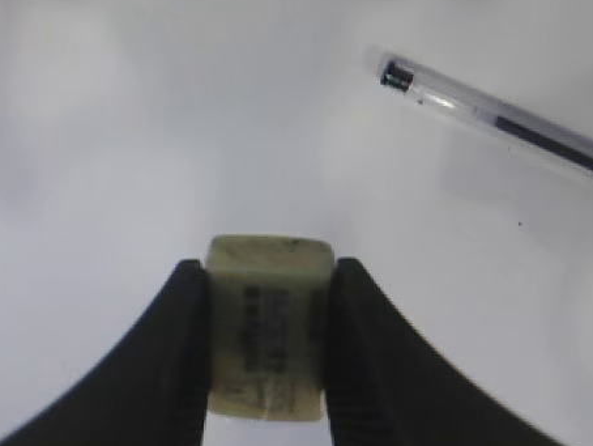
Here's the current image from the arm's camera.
* **distance from camera to the pale yellow eraser at (269, 280) (centimeters):** 10
